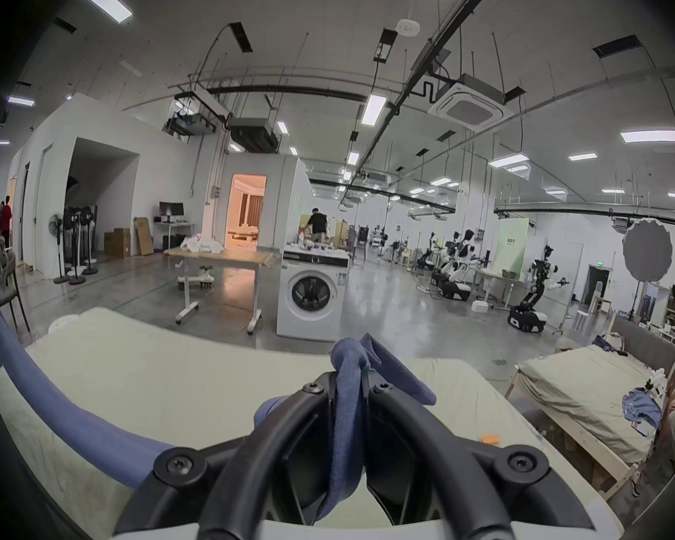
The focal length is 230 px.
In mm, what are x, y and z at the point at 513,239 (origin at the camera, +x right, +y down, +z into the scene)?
(4033, -749, 4152)

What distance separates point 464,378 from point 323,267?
1.444 metres

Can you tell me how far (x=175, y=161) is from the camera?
477.8 centimetres

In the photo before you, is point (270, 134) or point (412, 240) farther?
point (412, 240)

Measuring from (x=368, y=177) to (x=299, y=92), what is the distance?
4.733 meters

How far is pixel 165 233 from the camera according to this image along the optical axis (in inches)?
193.37

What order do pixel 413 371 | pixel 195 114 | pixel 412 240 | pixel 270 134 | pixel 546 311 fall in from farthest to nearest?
1. pixel 412 240
2. pixel 270 134
3. pixel 195 114
4. pixel 546 311
5. pixel 413 371

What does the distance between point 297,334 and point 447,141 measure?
8746 millimetres

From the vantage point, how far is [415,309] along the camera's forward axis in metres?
3.560

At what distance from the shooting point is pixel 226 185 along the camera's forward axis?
247.80 inches

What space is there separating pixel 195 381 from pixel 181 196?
6.761 metres

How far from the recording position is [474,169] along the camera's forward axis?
231.37 inches

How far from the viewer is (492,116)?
7.747ft

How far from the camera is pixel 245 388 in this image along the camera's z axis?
0.626 m

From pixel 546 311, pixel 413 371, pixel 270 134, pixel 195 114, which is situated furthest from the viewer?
pixel 270 134

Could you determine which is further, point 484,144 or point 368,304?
point 484,144

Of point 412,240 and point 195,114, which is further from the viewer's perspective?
point 412,240

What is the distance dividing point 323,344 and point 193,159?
6.572 metres

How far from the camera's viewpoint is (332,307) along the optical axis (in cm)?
206.1

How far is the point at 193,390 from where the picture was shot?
0.549 m

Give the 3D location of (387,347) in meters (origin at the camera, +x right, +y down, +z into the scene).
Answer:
(0.504, 0.795, 2.202)

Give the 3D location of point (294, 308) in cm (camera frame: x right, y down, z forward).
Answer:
(-39.4, 35.2, 204.9)

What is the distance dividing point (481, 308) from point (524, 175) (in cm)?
718.4
